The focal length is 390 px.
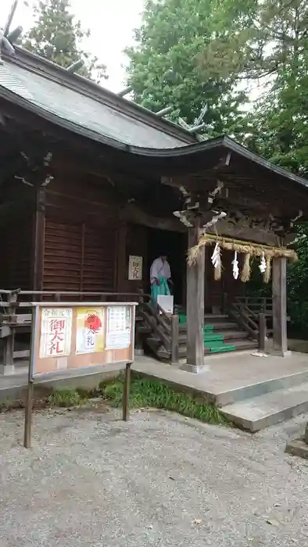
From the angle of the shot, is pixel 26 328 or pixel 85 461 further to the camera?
pixel 26 328

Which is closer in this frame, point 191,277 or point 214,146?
point 214,146

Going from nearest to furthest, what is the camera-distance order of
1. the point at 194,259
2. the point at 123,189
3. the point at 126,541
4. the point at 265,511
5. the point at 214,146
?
the point at 126,541, the point at 265,511, the point at 214,146, the point at 194,259, the point at 123,189

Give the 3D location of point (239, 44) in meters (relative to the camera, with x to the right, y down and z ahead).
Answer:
(1.99, -5.30, 9.07)

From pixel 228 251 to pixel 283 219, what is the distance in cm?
211

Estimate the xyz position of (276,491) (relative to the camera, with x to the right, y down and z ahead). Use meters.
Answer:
(0.94, 1.68, 3.01)

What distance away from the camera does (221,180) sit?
5.77 m

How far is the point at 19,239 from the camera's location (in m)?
6.46

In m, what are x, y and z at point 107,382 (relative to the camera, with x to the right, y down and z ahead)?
(-0.65, 1.53, 5.50)

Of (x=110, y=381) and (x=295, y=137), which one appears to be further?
(x=295, y=137)

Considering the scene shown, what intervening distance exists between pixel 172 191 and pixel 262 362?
132 inches

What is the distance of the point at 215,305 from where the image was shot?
369 inches

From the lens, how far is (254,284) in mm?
13180

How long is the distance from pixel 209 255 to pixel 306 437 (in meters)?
6.05

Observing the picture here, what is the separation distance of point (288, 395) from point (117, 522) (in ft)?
12.1

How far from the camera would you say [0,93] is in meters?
4.23

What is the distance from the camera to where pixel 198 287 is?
5852mm

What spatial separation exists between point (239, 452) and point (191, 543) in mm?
1588

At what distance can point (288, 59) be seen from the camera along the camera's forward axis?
33.4 feet

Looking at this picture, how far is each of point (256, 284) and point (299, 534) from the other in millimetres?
11100

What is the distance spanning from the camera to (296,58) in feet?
32.0

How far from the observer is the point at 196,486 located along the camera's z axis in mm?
2996

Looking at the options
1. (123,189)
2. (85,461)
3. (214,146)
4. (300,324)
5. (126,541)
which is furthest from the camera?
(300,324)
